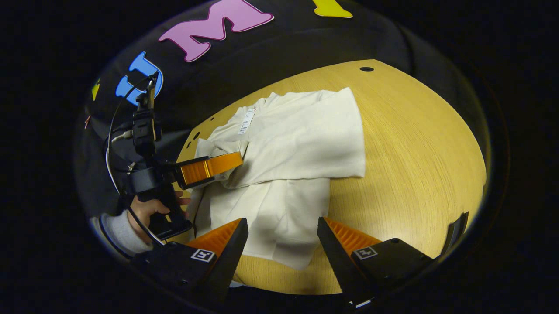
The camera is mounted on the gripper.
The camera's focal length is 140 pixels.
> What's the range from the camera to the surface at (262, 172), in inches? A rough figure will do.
10 in
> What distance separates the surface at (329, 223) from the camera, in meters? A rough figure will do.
0.12 m
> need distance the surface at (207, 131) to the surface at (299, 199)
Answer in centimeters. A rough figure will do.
57 cm
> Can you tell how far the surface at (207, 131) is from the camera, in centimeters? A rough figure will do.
57 cm
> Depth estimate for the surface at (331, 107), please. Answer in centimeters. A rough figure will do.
25 cm
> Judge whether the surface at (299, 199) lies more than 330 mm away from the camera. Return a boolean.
false
